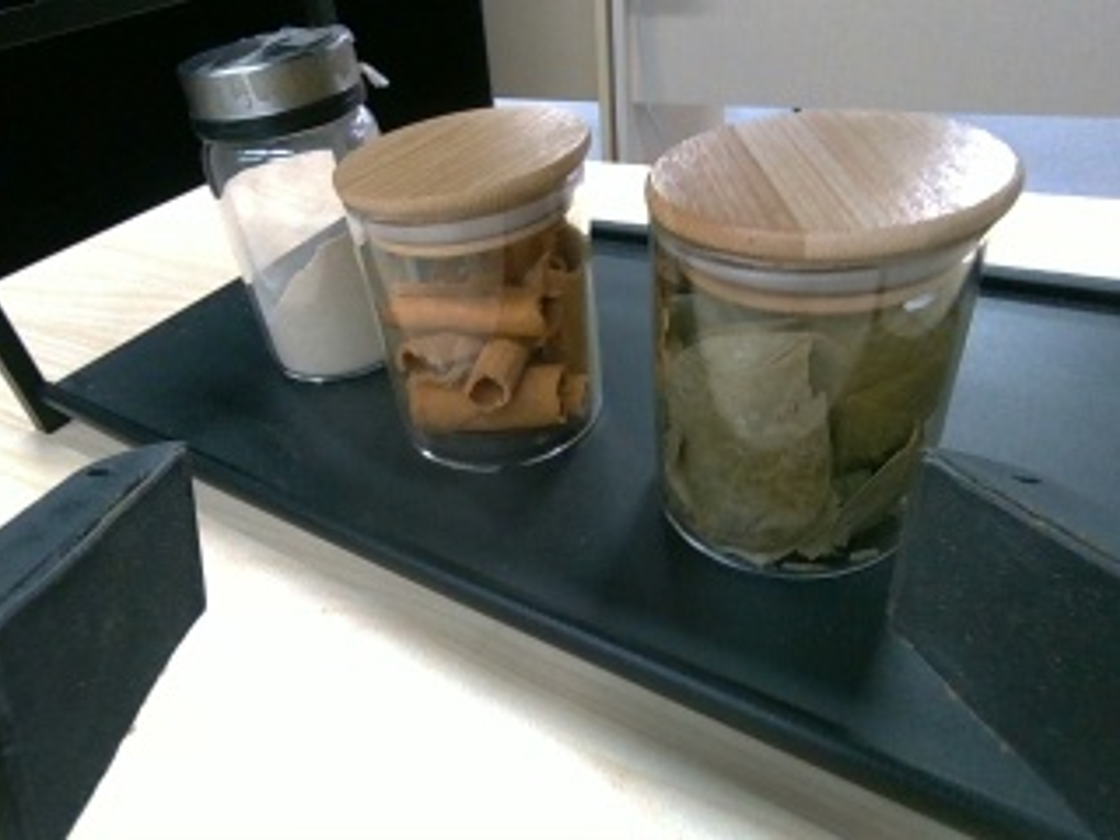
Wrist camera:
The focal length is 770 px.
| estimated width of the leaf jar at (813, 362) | 6.1 cm |
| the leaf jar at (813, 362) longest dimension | 10.3 cm |
